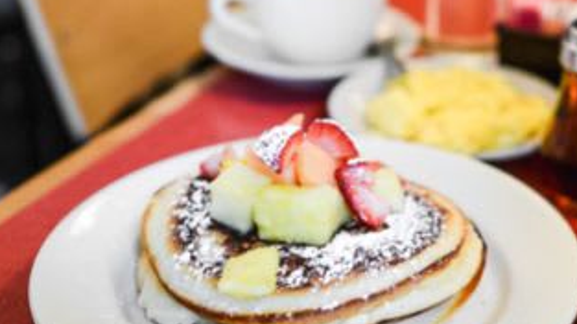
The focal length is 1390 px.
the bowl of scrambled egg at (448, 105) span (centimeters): 14.1
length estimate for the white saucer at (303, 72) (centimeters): 15.2
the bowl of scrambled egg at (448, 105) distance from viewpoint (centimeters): 87.0
